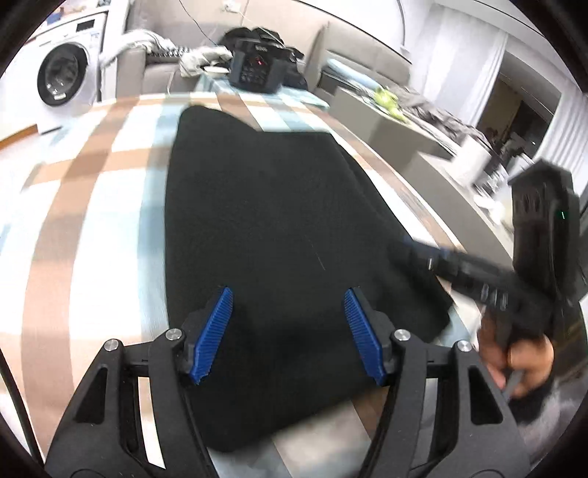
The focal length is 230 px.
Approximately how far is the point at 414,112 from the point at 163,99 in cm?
317.5

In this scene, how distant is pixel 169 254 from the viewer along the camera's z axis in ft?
0.525

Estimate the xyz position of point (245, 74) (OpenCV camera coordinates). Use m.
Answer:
(-0.189, -0.738, 0.849)

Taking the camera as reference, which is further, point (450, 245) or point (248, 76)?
point (248, 76)

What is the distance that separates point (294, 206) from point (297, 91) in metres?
1.337

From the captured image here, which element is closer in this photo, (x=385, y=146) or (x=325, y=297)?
(x=325, y=297)

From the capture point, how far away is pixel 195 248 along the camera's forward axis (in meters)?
0.168

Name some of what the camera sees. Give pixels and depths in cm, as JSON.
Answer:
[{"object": "black garment", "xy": [279, 235], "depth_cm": 20.0}, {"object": "checked cloth", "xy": [92, 206], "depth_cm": 18.3}]

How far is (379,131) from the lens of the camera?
0.830 meters

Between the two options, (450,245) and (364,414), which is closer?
(364,414)

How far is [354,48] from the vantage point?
245.9 cm

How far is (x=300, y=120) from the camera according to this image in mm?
524

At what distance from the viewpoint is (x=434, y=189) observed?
1.565ft

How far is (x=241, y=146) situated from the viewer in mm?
277

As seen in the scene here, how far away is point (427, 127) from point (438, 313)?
6.956 ft

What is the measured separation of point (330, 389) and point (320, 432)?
3.6 centimetres

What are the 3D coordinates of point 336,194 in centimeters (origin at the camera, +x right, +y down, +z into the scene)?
(5.7, -4.8, 25.6)

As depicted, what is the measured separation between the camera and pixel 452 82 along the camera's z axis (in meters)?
2.461
